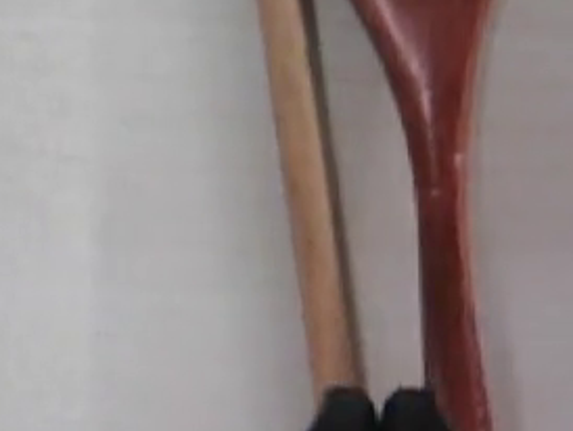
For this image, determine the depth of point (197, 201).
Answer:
16.2 centimetres
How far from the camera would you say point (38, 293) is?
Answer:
16.7 centimetres
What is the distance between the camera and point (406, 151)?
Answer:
15.7 centimetres
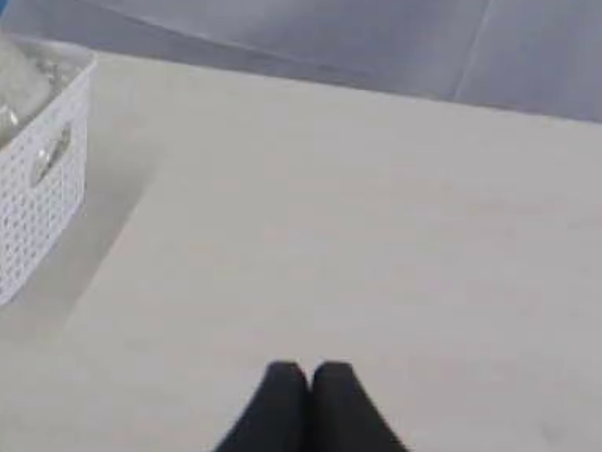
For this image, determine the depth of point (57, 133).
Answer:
40.8 centimetres
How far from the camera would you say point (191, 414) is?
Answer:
34.8 centimetres
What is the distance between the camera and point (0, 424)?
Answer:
33.2 centimetres
